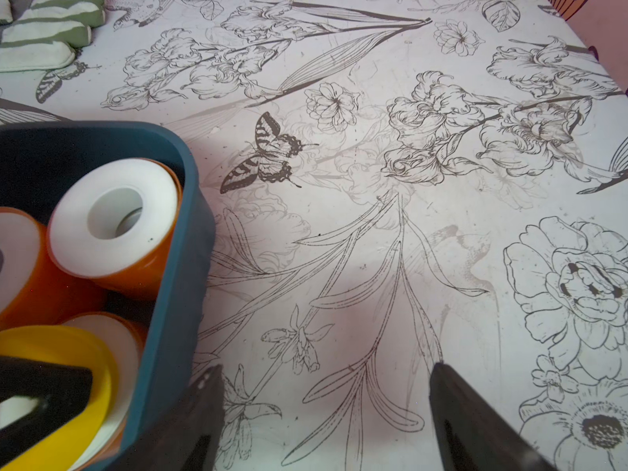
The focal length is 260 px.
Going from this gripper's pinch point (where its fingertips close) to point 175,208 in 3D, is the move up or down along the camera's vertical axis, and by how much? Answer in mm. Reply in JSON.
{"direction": "up", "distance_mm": 63}

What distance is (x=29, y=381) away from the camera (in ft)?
0.328

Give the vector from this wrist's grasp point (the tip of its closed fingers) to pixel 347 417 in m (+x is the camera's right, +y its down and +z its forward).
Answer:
(0.015, 0.050, 0.060)

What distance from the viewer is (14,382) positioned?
0.315 feet

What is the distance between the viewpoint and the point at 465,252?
19.3 centimetres

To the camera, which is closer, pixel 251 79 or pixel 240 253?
pixel 240 253

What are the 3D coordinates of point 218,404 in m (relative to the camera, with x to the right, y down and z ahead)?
(-0.033, 0.055, 0.095)

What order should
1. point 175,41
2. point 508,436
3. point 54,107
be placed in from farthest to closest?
point 175,41 > point 54,107 > point 508,436

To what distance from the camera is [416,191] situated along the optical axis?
0.216 m

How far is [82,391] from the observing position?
0.118 m

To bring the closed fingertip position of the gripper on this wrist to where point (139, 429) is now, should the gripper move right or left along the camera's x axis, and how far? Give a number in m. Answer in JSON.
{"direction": "left", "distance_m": 0.071}

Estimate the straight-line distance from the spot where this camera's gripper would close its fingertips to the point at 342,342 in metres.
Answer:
0.080

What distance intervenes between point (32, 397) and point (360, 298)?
0.518 ft

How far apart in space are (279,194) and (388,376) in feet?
0.486

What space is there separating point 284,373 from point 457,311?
0.121 m

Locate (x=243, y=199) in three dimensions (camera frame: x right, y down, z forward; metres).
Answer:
(-0.057, -0.028, 0.222)

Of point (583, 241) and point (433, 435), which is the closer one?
point (433, 435)

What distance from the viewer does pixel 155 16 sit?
0.338m

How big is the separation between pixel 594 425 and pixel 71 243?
309 mm

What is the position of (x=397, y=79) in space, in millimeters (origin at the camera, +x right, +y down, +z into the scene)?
(89, -154, 272)

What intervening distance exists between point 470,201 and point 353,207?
9.6 cm

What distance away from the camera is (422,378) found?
16.2 cm

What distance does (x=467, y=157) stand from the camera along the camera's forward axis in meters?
0.228

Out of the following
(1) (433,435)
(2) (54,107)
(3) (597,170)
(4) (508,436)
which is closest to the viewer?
(4) (508,436)

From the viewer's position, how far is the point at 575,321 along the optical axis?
169 millimetres

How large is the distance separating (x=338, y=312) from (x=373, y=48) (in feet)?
0.909

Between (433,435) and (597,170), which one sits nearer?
(433,435)
